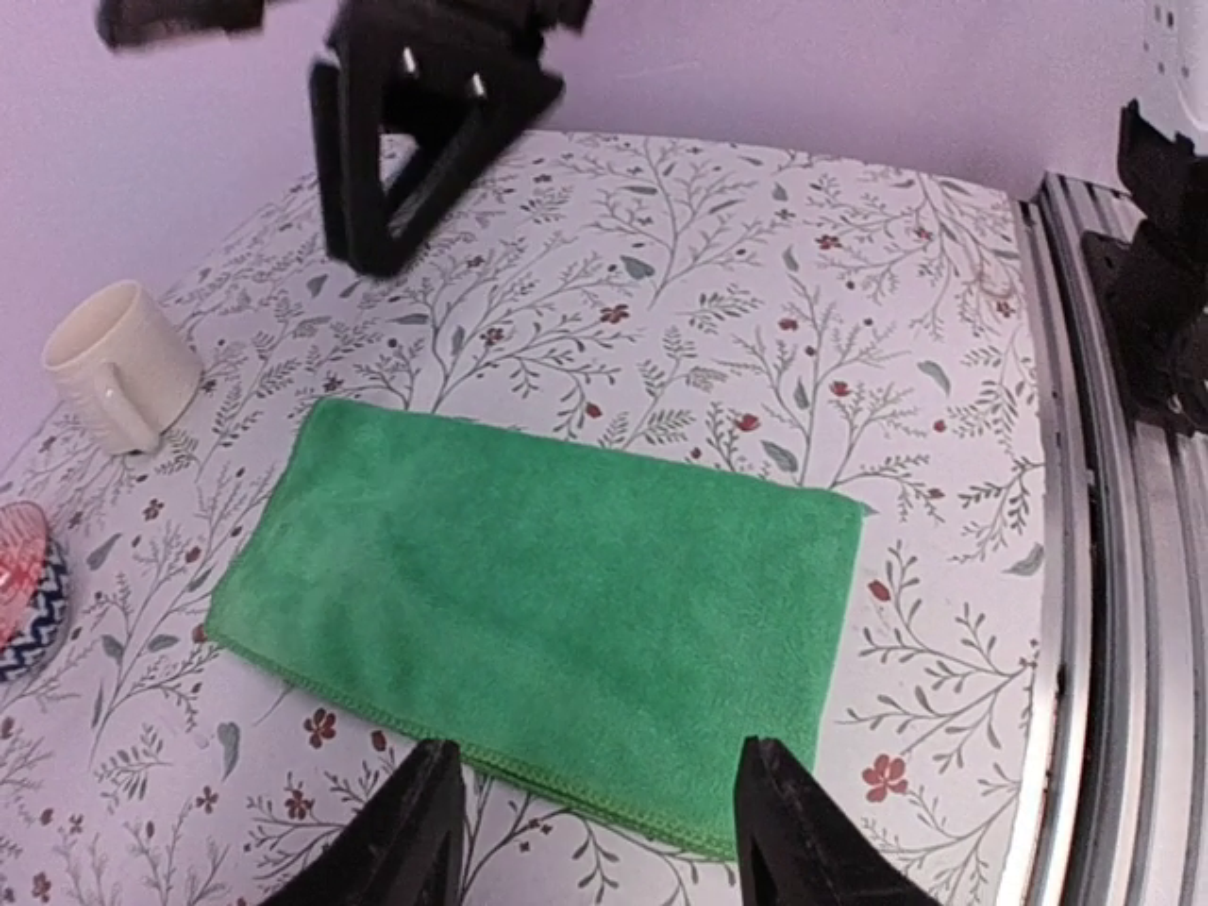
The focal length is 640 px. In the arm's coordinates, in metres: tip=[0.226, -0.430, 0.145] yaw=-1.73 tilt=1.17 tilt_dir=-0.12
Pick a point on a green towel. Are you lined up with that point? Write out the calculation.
Green towel: pixel (589, 614)
Where the gripper would land if lowered straight down: (642, 847)
Gap right in the picture ~ -0.018 m
Gap up in the picture ~ 0.091 m
Picture right, in the arm's axes = (cos(yaw), sin(yaw)) = (cos(-1.73), sin(-1.73)) = (-0.159, -0.987)
Picture up, in the arm's axes = (-sin(yaw), cos(yaw)) = (0.987, -0.159)
Move = gap right * picture right + gap up * picture up = -0.018 * (-0.159, -0.987) + 0.091 * (0.987, -0.159) = (0.093, 0.003) m
Goal = tip + move = (0.226, -0.430) + (0.093, 0.003) = (0.319, -0.427) m
Distance to move = sqrt(0.093**2 + 0.003**2) = 0.093 m
Lined up (within 0.02 m)? 0.093 >= 0.02, so no
